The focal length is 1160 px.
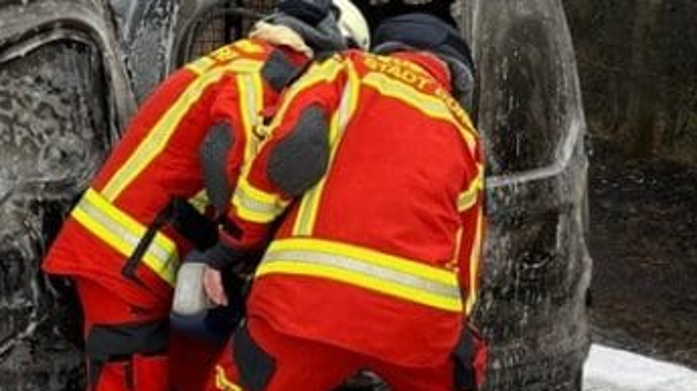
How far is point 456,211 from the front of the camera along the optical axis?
8.97 ft

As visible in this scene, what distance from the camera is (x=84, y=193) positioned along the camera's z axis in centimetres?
298

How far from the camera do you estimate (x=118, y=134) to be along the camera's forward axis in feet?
10.1

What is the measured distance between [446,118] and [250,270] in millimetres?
645

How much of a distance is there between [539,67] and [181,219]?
1.42 meters

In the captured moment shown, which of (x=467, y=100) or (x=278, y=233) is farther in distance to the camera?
(x=467, y=100)

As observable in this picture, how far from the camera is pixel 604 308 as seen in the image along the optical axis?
561 centimetres

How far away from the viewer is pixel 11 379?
9.67ft

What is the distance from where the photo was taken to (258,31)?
9.41ft

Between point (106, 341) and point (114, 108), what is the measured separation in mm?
654

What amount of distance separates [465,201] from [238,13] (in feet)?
5.33

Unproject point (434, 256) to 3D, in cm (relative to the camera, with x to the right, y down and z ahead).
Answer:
(19, 14, 264)

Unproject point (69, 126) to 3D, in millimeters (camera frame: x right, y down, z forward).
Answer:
(-748, -186, 3078)

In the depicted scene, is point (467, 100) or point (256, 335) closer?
point (256, 335)

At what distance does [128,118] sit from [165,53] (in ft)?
0.76

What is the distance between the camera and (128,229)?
2761 mm

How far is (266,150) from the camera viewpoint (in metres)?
2.60

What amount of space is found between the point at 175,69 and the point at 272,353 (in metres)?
0.94

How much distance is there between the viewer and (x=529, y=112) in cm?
365

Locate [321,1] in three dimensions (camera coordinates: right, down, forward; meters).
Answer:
(-0.07, -0.48, 2.86)
